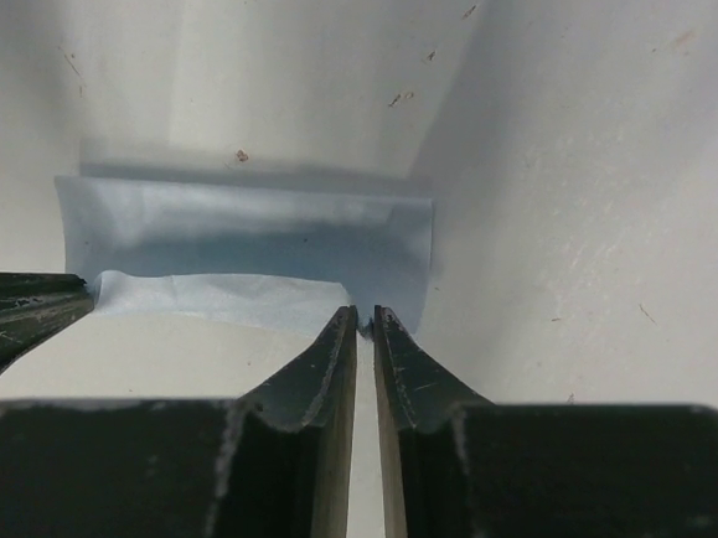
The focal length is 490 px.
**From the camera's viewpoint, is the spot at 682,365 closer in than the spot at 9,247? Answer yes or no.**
yes

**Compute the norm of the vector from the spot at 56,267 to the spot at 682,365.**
248 mm

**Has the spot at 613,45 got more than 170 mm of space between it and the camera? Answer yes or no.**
no

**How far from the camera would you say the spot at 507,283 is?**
159 mm

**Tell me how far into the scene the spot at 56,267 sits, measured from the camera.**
215 mm

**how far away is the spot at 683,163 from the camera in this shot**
131 mm

